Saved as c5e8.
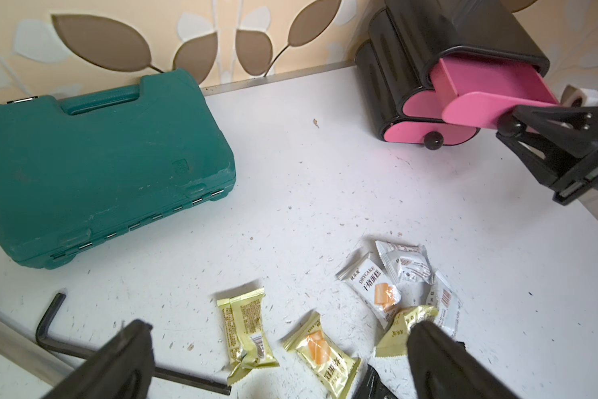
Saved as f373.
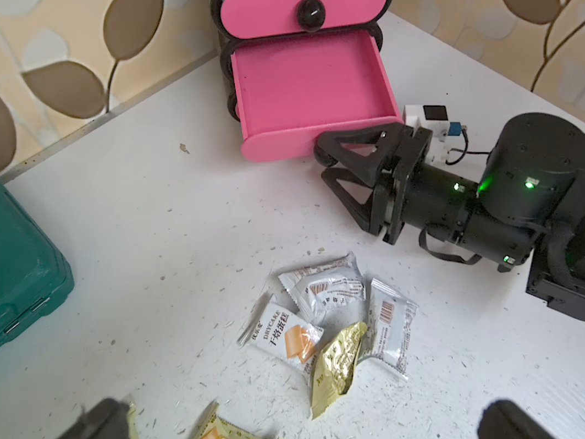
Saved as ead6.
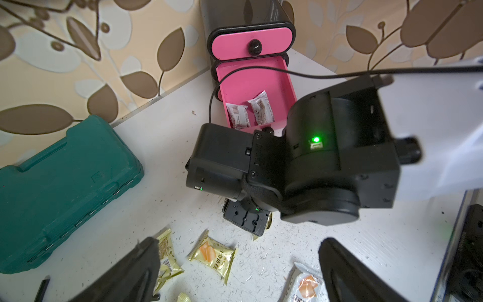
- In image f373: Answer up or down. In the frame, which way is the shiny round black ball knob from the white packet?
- Up
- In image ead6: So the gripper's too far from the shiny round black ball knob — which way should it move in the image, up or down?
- Up
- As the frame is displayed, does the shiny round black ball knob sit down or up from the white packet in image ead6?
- Up
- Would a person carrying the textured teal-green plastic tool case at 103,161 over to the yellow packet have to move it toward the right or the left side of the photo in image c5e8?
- Right
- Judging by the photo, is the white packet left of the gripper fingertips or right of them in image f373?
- Right
